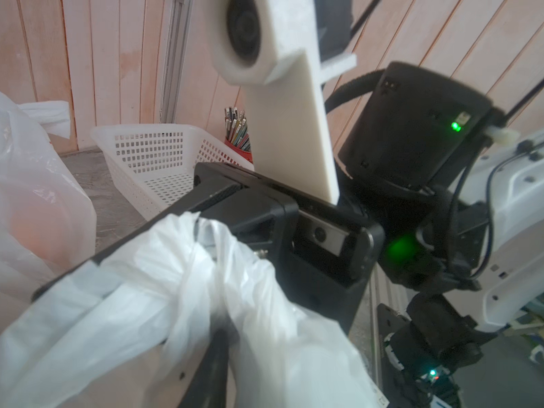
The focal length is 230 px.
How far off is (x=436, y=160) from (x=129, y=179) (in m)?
0.372

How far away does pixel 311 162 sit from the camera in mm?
93

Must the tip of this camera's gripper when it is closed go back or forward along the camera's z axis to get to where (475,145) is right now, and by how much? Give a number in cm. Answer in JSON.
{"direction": "forward", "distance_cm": 2.5}

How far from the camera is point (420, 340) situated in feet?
1.205

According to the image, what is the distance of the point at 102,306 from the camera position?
55 mm

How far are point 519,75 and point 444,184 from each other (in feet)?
1.844

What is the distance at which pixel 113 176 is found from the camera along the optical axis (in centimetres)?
40.2

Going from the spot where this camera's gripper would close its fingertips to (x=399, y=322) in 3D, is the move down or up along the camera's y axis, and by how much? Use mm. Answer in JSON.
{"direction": "down", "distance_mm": 166}

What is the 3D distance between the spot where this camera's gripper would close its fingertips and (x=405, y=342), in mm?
395

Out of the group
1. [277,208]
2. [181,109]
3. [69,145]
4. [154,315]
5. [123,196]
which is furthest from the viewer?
[181,109]

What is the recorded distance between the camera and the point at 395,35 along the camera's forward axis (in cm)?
50.7

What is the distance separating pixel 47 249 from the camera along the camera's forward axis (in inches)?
8.63

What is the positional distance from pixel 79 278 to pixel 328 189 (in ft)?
0.288

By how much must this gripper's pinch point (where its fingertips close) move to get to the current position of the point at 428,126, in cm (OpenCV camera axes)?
(8.5, -8.8, 2.7)

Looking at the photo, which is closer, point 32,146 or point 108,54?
point 32,146

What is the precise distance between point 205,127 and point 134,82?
209mm

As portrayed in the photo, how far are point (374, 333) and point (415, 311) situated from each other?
0.352 feet

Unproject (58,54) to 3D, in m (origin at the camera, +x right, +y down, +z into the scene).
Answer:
(-0.403, -0.263, 0.399)

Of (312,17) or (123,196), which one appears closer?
(312,17)

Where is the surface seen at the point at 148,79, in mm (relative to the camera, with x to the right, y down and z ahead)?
(-338, -317, 597)

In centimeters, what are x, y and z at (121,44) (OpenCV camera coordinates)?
(-34.4, -34.0, 49.7)

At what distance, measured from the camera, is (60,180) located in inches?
8.60

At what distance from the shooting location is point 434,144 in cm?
12.1

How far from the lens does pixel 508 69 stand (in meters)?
0.488

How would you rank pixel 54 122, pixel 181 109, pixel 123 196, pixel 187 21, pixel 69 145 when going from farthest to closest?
pixel 181 109 > pixel 187 21 > pixel 69 145 > pixel 123 196 > pixel 54 122

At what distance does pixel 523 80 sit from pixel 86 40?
0.854m
